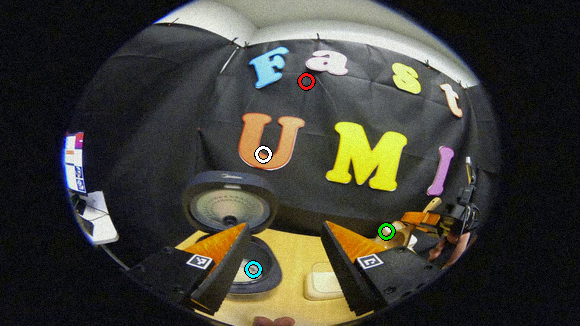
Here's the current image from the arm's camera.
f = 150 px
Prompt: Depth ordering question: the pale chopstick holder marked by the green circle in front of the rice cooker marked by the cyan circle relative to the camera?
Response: No.

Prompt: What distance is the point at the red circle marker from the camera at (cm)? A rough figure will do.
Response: 60cm.

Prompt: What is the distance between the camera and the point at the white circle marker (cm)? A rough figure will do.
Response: 64cm.

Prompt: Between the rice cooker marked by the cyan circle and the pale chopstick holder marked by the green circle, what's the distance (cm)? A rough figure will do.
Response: 54cm.

